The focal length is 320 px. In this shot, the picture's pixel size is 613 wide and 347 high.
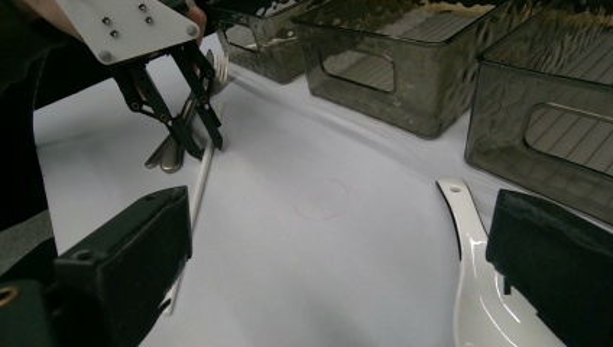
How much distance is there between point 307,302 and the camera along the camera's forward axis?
172 millimetres

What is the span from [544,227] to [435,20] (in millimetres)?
419

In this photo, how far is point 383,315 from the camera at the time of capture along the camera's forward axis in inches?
6.22

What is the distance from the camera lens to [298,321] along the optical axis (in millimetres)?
165

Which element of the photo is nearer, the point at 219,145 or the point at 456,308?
the point at 456,308

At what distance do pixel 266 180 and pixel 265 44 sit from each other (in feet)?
0.57

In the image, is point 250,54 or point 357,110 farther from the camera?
point 250,54

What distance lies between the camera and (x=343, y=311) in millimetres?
164

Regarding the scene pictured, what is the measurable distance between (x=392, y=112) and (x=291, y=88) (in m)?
0.14

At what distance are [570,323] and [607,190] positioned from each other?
136 millimetres

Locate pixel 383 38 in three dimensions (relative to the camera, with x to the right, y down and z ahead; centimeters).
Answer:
(5.4, -9.4, 21.8)

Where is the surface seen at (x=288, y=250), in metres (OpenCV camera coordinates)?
(-0.011, 0.049, 0.199)

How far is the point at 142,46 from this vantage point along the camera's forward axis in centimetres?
19.3

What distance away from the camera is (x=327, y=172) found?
0.24 meters

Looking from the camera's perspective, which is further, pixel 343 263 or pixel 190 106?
pixel 190 106

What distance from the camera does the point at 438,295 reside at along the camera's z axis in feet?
0.52

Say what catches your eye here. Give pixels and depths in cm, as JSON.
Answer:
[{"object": "white spoon", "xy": [480, 288], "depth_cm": 15.7}]

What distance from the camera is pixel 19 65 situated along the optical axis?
0.26 meters
